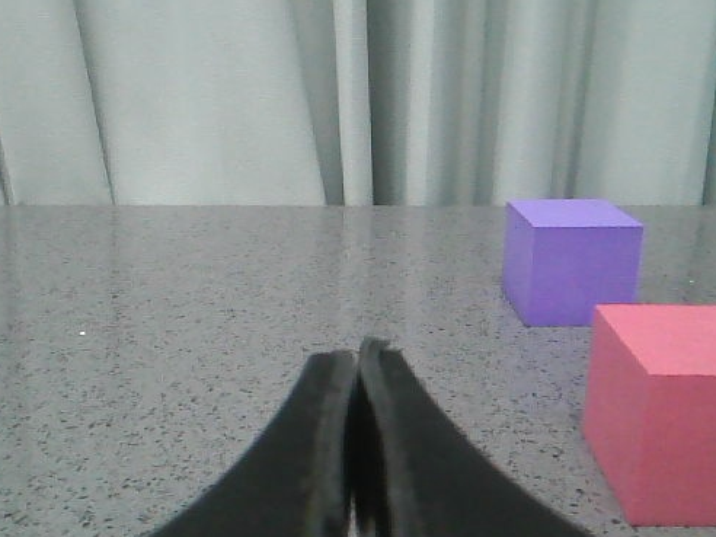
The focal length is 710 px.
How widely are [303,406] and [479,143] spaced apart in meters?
0.63

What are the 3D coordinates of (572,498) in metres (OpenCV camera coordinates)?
(0.079, 0.085, 0.271)

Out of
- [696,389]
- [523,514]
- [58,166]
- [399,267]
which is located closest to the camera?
[523,514]

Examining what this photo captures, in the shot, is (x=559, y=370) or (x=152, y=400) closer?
(x=152, y=400)

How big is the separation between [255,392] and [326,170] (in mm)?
372

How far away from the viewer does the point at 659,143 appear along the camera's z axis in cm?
65.9

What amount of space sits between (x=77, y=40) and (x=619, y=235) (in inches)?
19.00

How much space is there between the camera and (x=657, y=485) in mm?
253

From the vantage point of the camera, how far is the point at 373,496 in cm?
9.3

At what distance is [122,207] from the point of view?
66.2cm

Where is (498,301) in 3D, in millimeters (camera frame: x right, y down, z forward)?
(87, 21, 447)

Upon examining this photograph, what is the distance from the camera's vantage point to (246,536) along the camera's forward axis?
67 millimetres

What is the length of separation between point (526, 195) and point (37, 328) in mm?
447

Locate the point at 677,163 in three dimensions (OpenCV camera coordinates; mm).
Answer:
(295, -97, 662)

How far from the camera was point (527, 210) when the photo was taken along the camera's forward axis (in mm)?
426

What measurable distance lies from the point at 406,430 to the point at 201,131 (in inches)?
23.44

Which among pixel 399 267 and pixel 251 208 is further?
pixel 251 208

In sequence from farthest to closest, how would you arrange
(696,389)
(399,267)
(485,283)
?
(399,267) → (485,283) → (696,389)

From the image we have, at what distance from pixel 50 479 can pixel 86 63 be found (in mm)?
456

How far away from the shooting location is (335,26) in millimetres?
625

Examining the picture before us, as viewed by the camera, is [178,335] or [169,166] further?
[169,166]

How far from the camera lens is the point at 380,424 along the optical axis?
0.09 meters

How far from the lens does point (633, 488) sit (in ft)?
0.84
